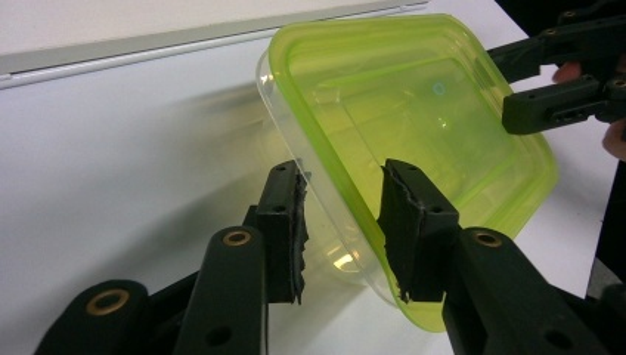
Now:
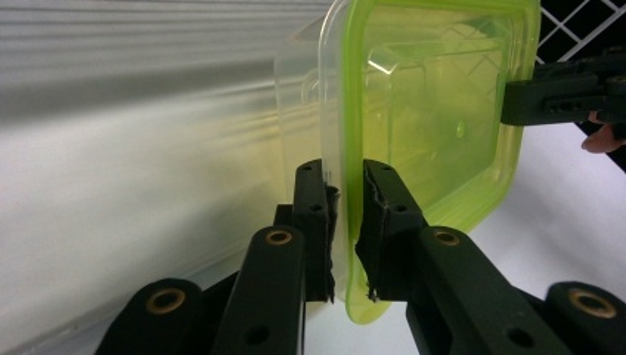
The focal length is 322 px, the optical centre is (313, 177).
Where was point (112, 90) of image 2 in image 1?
out of view
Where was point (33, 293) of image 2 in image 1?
out of view
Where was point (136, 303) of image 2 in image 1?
on the gripper
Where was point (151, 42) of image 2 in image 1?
out of view
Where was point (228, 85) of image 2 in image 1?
out of view
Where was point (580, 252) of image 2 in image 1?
hidden
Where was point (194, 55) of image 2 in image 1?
out of view
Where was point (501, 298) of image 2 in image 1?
on the gripper
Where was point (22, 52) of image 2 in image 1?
out of view
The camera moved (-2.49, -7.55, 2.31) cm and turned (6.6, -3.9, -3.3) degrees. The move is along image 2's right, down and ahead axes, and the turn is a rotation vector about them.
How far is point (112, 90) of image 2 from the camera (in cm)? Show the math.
Match in image 1: out of view, so can't triangulate
Depth ≈ 14.1 cm
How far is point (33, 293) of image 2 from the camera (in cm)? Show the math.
Match in image 1: out of view, so can't triangulate
Depth ≈ 9.5 cm
